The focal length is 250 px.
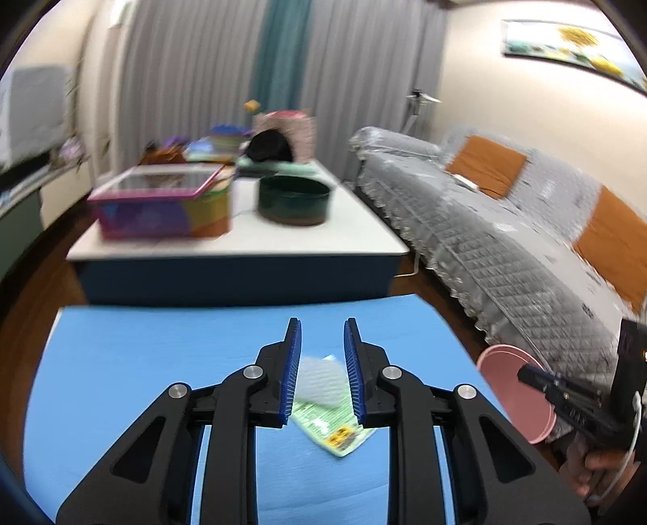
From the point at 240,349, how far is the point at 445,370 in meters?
0.306

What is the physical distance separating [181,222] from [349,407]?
33.8 cm

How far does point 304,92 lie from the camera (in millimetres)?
1695

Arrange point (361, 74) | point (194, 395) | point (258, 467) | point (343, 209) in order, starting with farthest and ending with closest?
point (361, 74) → point (343, 209) → point (258, 467) → point (194, 395)

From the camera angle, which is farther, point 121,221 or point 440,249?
point 440,249

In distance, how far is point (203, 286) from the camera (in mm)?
343

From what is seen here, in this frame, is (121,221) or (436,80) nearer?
(121,221)

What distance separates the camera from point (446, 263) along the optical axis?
955 mm

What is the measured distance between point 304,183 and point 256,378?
0.461m

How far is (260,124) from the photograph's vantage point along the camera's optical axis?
0.729 meters

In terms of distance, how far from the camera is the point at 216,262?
1.084ft

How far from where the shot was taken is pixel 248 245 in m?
0.350

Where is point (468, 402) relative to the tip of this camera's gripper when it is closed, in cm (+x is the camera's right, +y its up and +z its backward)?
(4.3, -0.7, 7.4)

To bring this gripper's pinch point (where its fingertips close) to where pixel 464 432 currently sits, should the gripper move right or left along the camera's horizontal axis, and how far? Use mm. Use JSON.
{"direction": "right", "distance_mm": 38}

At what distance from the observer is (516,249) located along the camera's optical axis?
2.049 ft

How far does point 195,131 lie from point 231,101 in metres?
0.382

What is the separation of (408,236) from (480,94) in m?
1.505

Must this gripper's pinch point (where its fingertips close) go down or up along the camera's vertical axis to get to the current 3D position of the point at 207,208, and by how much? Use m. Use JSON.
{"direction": "up", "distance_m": 0.112}

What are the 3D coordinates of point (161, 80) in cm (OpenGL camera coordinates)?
(-130.7, 147.6, -125.9)

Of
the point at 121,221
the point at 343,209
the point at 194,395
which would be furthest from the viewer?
the point at 343,209

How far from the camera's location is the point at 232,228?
38.4 centimetres

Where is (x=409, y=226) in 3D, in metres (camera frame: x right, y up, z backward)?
(0.429, 0.185, -1.198)

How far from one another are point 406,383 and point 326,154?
7.362ft

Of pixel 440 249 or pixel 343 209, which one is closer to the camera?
pixel 343 209

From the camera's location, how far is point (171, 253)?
0.997ft

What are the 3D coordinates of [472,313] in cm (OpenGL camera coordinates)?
(56.0, -19.0, -80.9)

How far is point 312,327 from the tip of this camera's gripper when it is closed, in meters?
0.248
